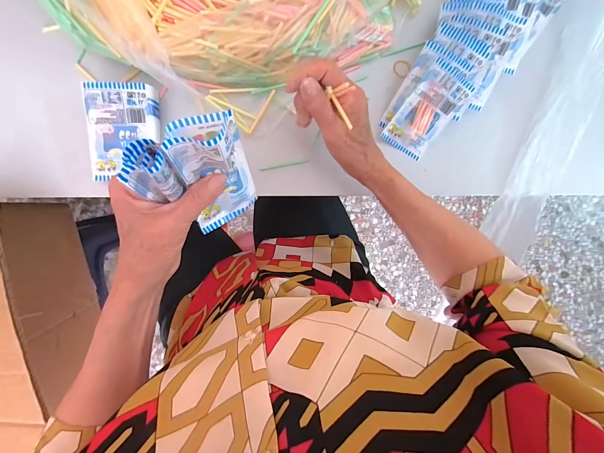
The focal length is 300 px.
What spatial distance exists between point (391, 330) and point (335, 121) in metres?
0.193

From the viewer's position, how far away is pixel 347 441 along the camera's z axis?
178 mm

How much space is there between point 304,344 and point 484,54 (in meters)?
0.375

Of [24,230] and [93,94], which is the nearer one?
[93,94]

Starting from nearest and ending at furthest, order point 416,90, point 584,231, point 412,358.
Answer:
point 412,358, point 416,90, point 584,231

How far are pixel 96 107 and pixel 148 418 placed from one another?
30.9cm

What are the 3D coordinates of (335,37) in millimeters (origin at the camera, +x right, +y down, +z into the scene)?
(37, -210, 330)

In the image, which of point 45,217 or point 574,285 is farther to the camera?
point 574,285

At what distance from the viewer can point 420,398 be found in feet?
0.642

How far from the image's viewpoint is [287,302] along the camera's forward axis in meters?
0.303

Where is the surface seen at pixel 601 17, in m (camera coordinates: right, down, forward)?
(0.344, -0.240, 0.341)

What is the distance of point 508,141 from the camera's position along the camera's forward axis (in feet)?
1.339

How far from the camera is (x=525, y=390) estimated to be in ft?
0.551

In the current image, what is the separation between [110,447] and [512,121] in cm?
54.7

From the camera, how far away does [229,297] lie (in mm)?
373

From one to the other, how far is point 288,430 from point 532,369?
177mm

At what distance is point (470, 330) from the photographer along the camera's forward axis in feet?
0.927

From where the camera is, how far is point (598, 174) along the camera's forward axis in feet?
1.783

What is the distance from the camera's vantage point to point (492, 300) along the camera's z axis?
28.4 cm

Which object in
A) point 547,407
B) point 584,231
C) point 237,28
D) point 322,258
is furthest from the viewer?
point 584,231

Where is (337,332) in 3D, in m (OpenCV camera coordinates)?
(0.027, 0.082, 0.229)

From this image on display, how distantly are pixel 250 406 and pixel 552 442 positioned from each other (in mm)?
166
